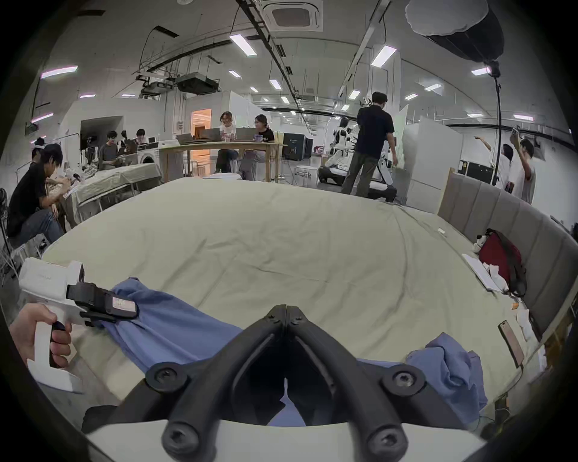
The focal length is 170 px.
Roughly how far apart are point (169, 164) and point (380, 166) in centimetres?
345.3

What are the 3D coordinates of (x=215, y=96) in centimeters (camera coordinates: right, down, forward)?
(-298.3, -545.8, 507.6)

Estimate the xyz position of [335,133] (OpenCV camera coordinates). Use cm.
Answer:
(101.1, -210.8, 323.3)

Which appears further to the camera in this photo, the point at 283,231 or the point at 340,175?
the point at 340,175

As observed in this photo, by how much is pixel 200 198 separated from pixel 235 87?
7.95 m

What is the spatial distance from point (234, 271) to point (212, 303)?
3.66 inches

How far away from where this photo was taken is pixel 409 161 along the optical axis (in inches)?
101.00

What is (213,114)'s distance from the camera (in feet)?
17.84

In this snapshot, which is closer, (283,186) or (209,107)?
(283,186)

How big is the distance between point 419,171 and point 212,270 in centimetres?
342.2

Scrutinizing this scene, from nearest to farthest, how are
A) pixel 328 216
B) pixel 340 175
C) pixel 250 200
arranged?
pixel 328 216 → pixel 250 200 → pixel 340 175

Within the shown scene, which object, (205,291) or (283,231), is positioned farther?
(283,231)

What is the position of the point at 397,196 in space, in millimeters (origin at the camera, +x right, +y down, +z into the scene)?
(2209, -702, 3010)

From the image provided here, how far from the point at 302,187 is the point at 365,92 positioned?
6.73m

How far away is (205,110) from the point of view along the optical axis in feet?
17.67

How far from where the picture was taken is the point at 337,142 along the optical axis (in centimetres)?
329.3

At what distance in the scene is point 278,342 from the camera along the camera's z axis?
0.08 meters

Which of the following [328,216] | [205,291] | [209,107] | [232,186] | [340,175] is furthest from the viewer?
[209,107]

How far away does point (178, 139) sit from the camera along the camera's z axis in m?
2.03

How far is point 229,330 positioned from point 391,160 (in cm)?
339.7

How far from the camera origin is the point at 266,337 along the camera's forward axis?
7.3cm

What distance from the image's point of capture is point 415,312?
265 mm

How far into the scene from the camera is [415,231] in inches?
25.07
